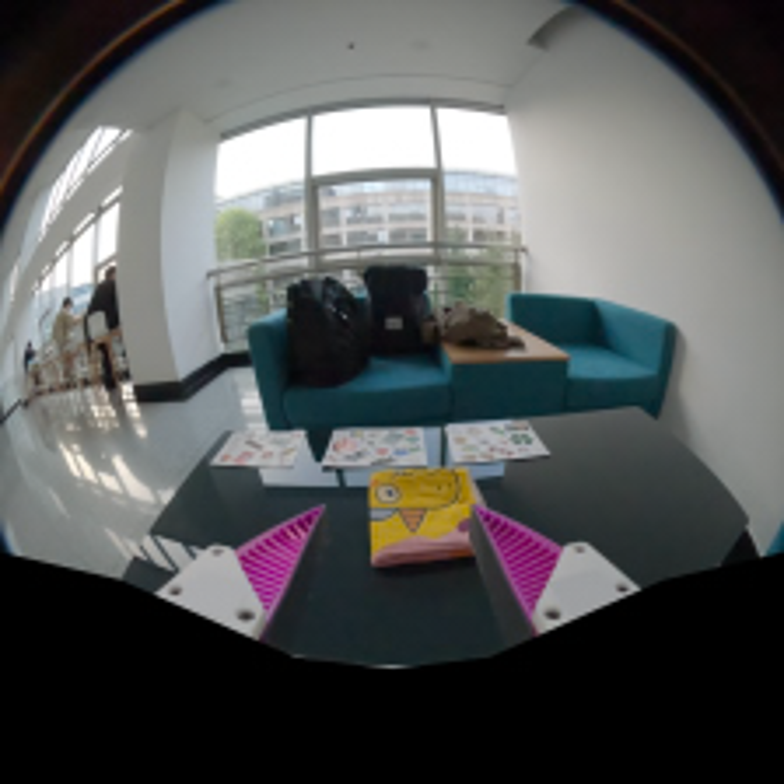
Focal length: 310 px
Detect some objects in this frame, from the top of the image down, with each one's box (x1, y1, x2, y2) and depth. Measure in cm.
- black backpack: [364, 266, 430, 354], 136.7 cm
- black backpack: [287, 276, 371, 388], 100.6 cm
- teal sofa: [508, 294, 676, 416], 127.7 cm
- brown bag: [438, 301, 525, 350], 108.9 cm
- teal sofa: [248, 312, 452, 430], 104.0 cm
- white sticker sheet: [444, 420, 550, 462], 65.1 cm
- white sticker sheet: [322, 427, 427, 469], 65.3 cm
- white sticker sheet: [210, 430, 304, 469], 65.5 cm
- yellow folded cloth: [368, 469, 483, 567], 42.9 cm

